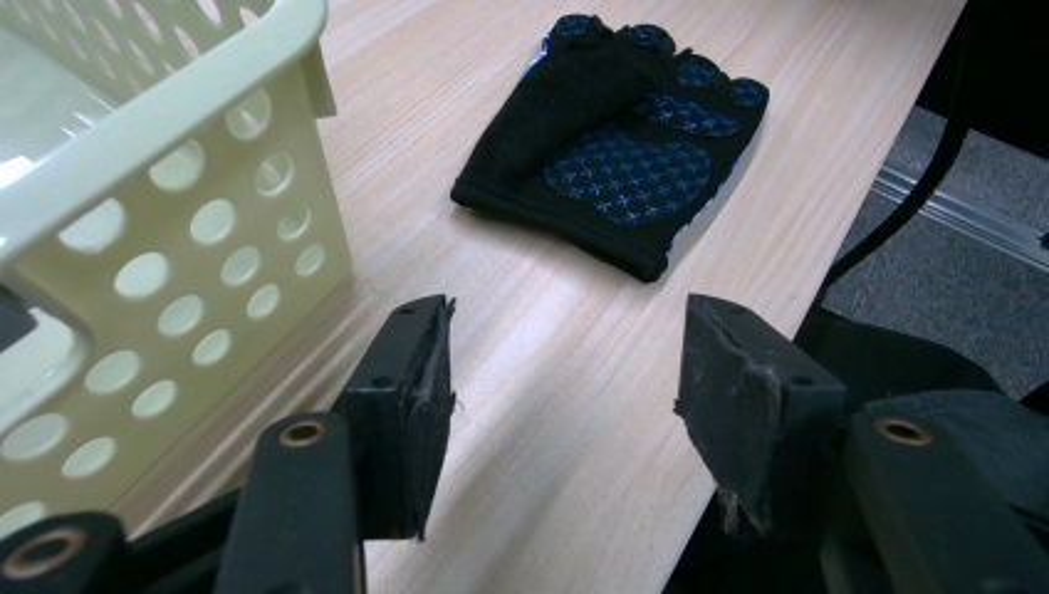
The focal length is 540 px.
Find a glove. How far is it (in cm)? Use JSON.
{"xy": [617, 137], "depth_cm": 18.5}
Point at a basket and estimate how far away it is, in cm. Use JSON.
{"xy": [176, 253], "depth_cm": 9.6}
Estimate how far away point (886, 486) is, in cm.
5.6
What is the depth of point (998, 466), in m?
0.21
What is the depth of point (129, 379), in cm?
10.4
